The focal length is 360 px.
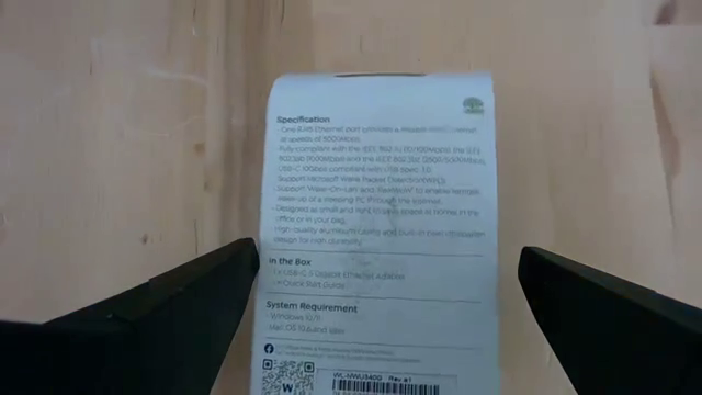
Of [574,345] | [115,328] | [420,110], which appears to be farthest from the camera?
[420,110]

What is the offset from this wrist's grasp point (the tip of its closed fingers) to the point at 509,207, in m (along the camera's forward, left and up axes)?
(0.024, -0.048, 0.016)

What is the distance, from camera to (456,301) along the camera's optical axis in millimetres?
104

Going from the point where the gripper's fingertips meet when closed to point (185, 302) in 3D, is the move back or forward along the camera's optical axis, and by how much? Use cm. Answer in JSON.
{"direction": "back", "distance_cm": 3.7}

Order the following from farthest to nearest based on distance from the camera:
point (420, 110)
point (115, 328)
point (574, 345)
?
point (420, 110), point (574, 345), point (115, 328)

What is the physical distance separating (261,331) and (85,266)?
8.0cm

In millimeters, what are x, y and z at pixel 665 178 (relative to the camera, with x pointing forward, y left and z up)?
(134, -119, 9)

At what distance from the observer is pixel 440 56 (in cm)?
14.2

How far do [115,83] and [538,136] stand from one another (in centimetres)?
16.9

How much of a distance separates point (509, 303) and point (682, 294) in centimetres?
6.3

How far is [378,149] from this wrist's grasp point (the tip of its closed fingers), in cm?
3.5

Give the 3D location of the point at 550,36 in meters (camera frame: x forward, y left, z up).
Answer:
(0.142, -0.079, 0.066)

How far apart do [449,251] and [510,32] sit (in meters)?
0.10

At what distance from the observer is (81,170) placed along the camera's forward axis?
13.7 centimetres

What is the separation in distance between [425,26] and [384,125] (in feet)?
0.20

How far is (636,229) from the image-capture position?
0.13 metres

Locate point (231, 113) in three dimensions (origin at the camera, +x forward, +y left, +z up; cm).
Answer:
(14.0, 4.8, 3.4)

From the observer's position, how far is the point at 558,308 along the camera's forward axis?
0.289ft

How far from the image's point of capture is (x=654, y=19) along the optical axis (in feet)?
0.47

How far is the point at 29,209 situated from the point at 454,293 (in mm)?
160

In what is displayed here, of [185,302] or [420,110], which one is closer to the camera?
[185,302]

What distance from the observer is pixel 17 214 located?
13.5 cm

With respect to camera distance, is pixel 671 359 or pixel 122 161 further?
pixel 122 161

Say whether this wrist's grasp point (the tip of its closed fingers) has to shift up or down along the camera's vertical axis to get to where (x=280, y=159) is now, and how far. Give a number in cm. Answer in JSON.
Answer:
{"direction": "up", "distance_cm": 3.2}

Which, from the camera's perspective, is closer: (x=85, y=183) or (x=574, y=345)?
(x=574, y=345)

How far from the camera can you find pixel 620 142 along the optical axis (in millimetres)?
136

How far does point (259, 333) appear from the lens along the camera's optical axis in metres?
0.11
